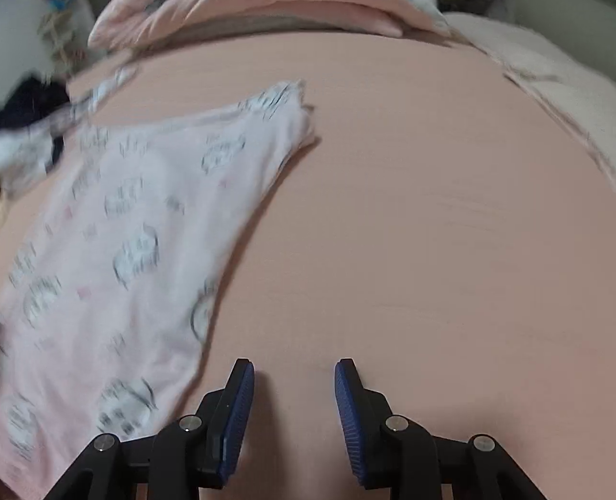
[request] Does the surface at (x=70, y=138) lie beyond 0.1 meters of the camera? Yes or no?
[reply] Yes.
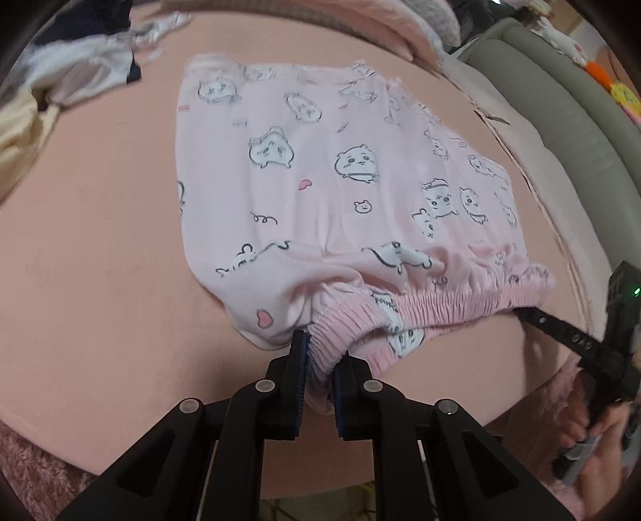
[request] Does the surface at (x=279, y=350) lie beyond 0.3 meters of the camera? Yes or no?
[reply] No.
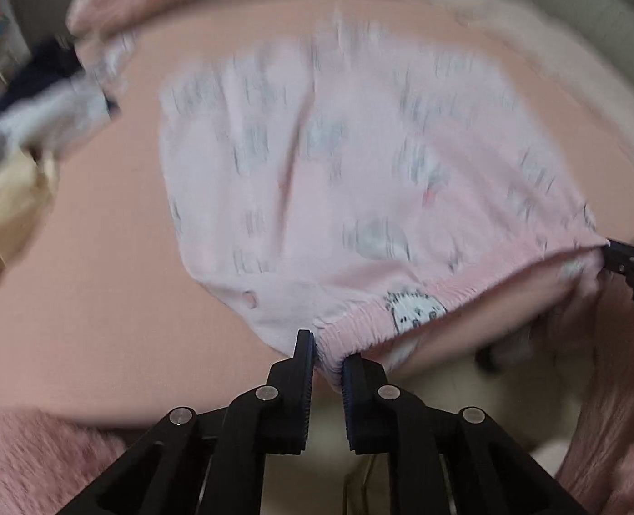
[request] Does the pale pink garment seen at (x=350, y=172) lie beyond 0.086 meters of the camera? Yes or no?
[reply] Yes.
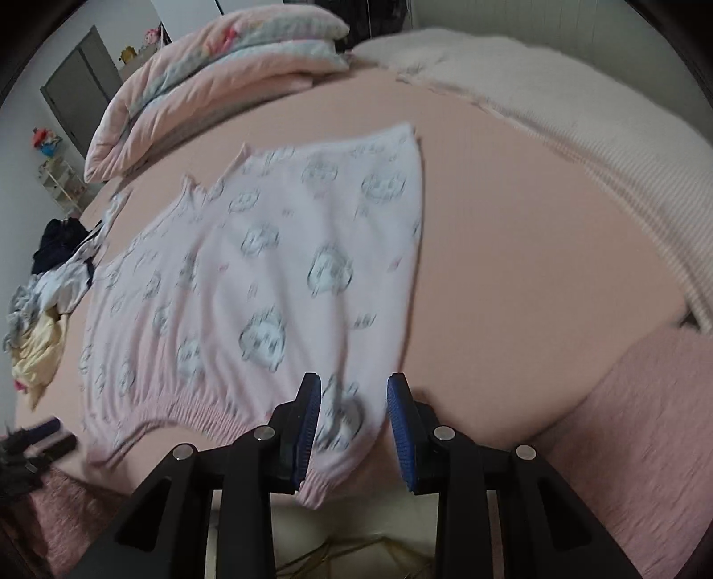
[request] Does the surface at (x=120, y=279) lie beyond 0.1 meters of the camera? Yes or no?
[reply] Yes.
